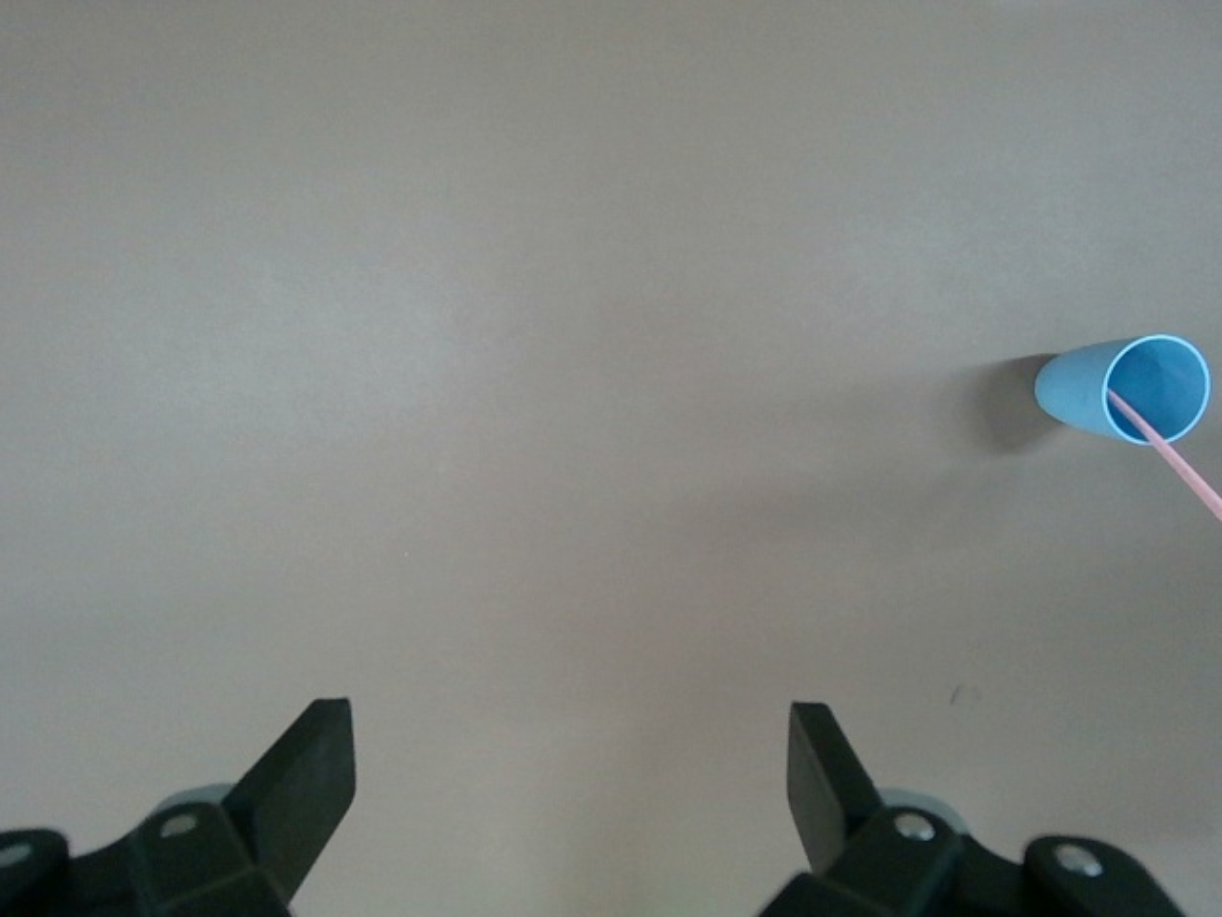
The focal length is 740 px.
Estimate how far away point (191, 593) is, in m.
0.62
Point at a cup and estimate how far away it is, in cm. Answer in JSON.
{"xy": [1127, 386], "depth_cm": 57.6}
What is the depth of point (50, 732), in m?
0.63
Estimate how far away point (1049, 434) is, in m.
0.62
